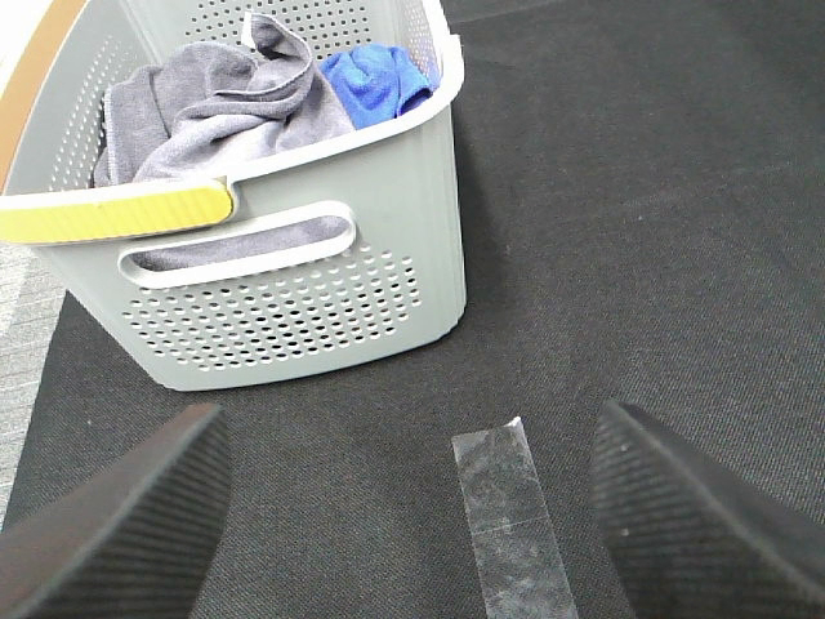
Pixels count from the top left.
Of the bright blue cloth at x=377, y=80 and the grey perforated plastic basket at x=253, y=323, the one closer to the gripper's fingertips is the grey perforated plastic basket.
Moving straight along its axis, the tool tip reaches the level of the slate-grey terry towel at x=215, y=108 after 40 centimeters.
The horizontal and vertical correction to target the slate-grey terry towel is 14 centimeters left and 2 centimeters up.
